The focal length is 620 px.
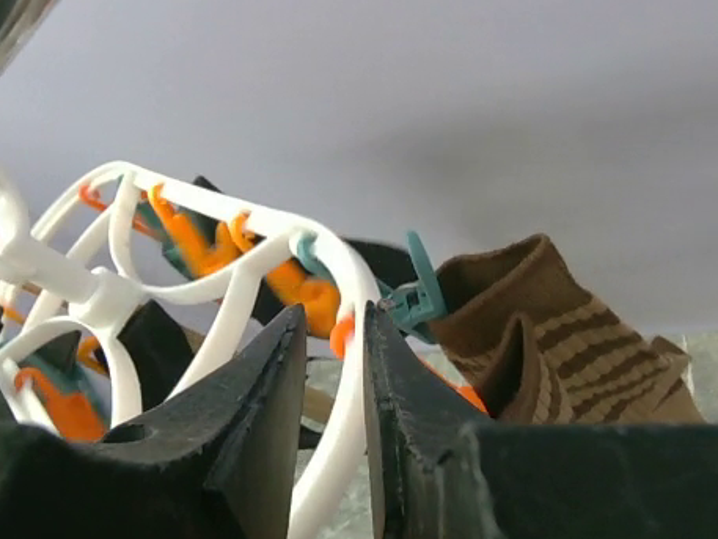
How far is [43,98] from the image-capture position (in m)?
0.536

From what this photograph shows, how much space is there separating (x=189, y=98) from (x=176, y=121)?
1.56 inches

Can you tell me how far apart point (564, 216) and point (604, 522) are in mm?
482

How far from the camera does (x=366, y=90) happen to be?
16.83 inches

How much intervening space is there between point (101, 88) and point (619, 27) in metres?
0.399

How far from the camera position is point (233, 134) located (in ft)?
1.692

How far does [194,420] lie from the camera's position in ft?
0.267

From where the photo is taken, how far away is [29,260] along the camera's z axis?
22.0cm

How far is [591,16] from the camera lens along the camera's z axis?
322 mm

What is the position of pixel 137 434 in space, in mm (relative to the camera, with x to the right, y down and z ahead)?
(-27, 20, 75)

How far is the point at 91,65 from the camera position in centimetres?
48.1

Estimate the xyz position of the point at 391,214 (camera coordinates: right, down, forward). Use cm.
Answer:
(3.0, -5.0, 55.8)

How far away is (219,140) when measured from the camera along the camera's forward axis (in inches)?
20.80

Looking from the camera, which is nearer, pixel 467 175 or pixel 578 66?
pixel 578 66

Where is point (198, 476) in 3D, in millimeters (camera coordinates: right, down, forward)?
(-17, 22, 66)

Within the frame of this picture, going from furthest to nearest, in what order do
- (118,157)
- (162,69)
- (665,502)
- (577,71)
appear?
1. (118,157)
2. (162,69)
3. (577,71)
4. (665,502)

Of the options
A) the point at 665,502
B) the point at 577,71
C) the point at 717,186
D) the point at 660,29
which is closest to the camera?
the point at 665,502

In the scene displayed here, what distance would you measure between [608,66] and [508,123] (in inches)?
3.20

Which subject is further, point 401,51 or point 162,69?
point 162,69

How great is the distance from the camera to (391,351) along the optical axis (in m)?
0.114

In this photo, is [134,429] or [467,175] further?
[467,175]

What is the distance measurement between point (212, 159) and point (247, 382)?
493 mm

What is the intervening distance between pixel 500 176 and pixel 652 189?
0.107 m
